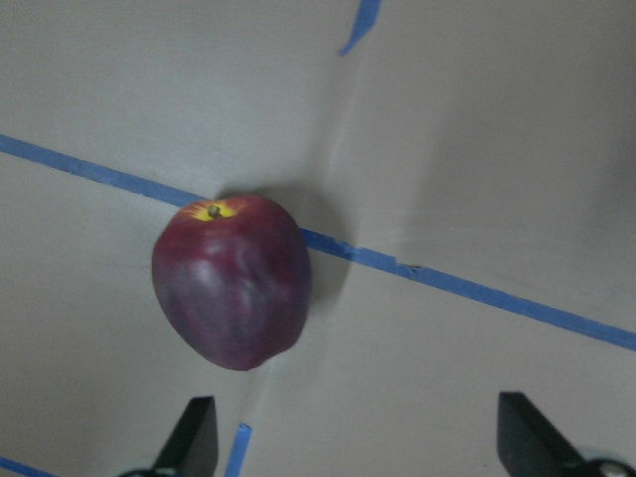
What's the depth to the point at (577, 61), in inches? A rough figure will do. Just the number.

9

If you measured straight from the point at (361, 134) to the point at (473, 150) with a ruler, what would you get, in inches? A rough figure will do. Just the number.

2

what's the real distance the point at (577, 61) to the point at (133, 439)
Give it in inches. A rough figure will do. Just the number.

14

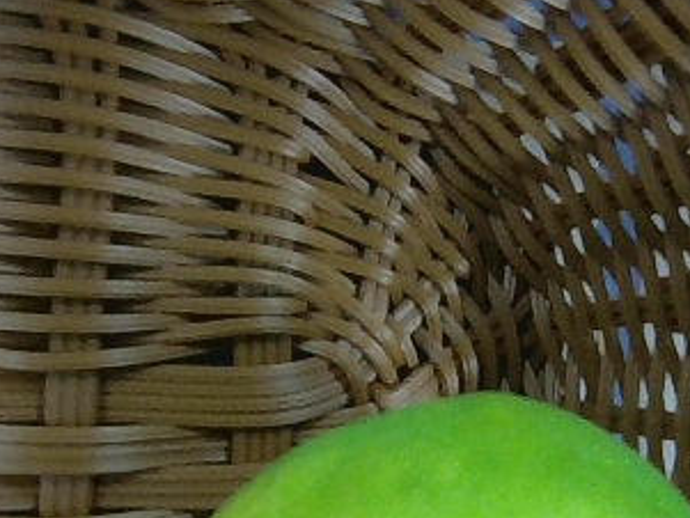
What's the depth to the point at (212, 349), in inches? A rough figure will do. Just the number.

7

If you measured straight from the point at (576, 503) to the point at (312, 349) with a ruler, what would you get, in inches? A rough figure will do. Just the number.

3

what's the real distance the point at (597, 69) to the point at (620, 386)
Give it in inches. A rough figure will do. Just the number.

2

